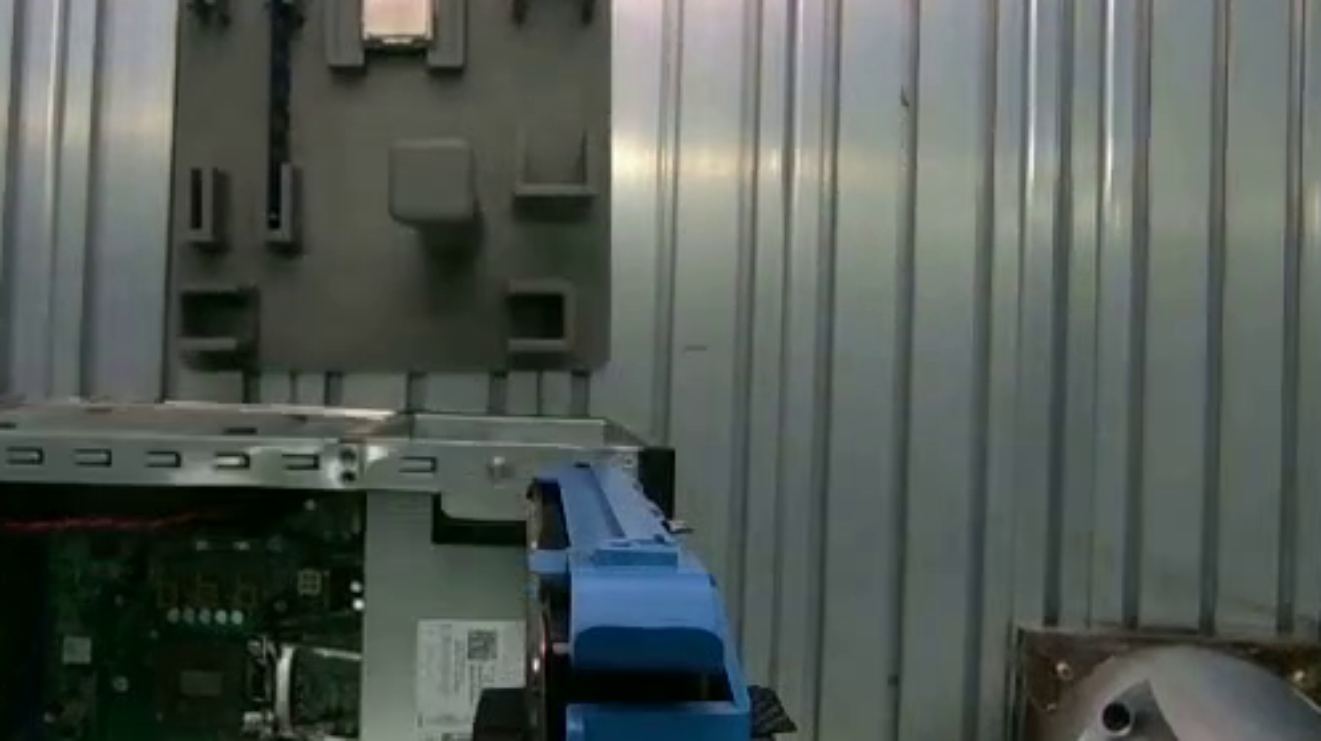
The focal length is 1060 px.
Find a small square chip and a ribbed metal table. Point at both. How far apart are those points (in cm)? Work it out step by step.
Small square chip: at (400, 6), depth ≈ 49.9 cm
Ribbed metal table: at (905, 81), depth ≈ 52.9 cm
Offset across the image ≈ 25.1 cm
Depth offset = 52.9 - 49.9 = 3.0 cm
Straight-line distance = √(offset across the image² + depth offset²) = √(25.1² + 3.0²) = 25.3 cm
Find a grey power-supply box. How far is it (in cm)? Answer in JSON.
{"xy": [458, 670], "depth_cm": 35.4}
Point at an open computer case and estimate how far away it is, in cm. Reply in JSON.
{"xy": [187, 455], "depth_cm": 33.8}
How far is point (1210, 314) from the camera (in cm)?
53.0
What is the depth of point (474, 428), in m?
0.480
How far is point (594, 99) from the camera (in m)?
0.515
